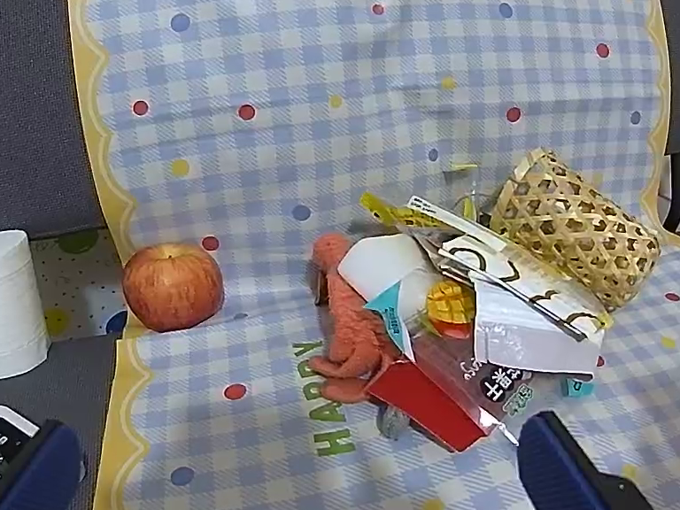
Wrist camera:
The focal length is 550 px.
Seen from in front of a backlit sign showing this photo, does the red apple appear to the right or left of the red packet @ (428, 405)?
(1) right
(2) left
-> 2
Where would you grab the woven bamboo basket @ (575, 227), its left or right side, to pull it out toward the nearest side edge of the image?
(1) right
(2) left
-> 1
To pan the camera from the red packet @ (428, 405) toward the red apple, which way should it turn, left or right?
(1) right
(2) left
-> 2
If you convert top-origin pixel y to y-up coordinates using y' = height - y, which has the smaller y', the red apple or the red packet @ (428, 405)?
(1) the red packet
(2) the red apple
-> 1
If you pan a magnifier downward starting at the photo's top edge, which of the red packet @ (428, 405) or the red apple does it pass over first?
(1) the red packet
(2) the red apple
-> 2
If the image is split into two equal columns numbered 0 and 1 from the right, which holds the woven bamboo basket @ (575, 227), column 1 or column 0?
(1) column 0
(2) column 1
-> 1
